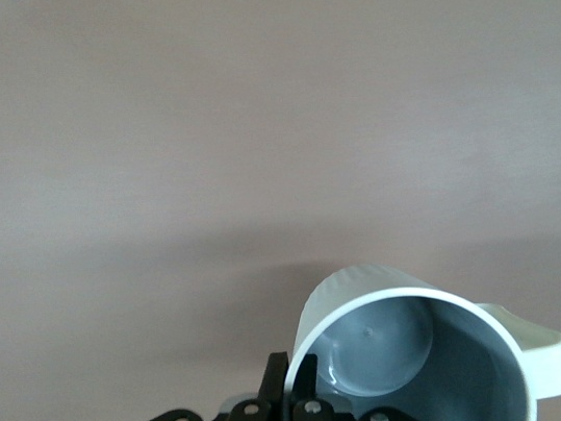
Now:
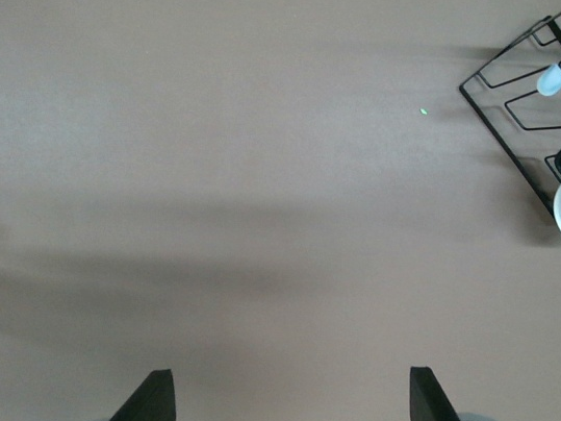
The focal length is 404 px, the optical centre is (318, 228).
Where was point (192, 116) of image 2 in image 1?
[425, 184]
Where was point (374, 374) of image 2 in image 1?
out of view
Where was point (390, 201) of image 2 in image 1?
out of view
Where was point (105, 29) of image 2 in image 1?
[279, 80]
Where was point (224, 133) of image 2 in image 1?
[480, 202]
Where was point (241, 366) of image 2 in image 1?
out of view
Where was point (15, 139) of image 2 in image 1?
[162, 262]
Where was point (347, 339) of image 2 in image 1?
out of view
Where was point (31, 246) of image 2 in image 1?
[199, 414]
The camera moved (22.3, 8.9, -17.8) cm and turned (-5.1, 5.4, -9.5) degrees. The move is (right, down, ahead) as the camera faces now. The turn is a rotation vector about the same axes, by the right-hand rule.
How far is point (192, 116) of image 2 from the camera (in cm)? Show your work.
Match in image 1: (425, 184)
Lens distortion: small
Corrected for the turn = (425, 184) rotated by (5.1, -5.4, 9.5) degrees = (395, 164)
Parallax in x = 395 − 192 = 203 px
Pixels from centre = 395 − 318 = 77 px
Depth = (focal length × move right − pixels from centre × move ahead) ÷ parallax = (404 × 22.3 − 77 × (-17.8)) ÷ 203 = (9009.2 − (-1370.6)) ÷ 203 = 10379.8 ÷ 203 = 51.1 cm
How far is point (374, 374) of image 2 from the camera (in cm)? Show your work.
Match in image 1: out of view, so can't triangulate
Depth ≈ 55.9 cm
